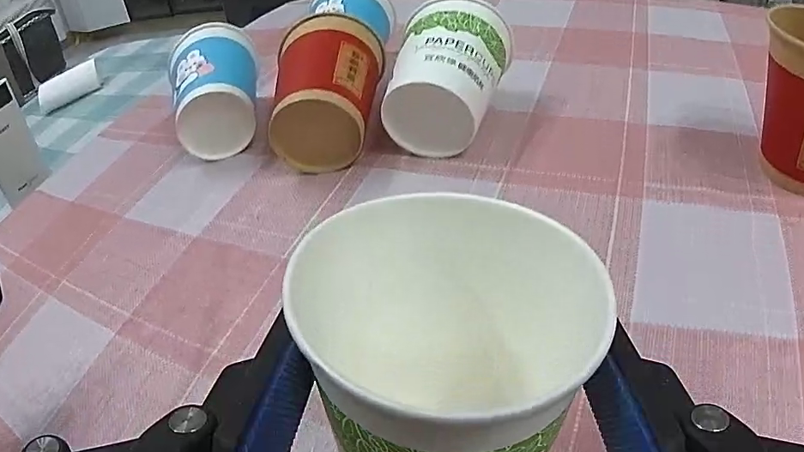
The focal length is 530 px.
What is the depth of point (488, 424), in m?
0.082
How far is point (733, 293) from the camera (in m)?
0.196
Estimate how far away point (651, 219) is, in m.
0.239
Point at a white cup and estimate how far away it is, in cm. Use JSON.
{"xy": [453, 61], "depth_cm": 28.0}
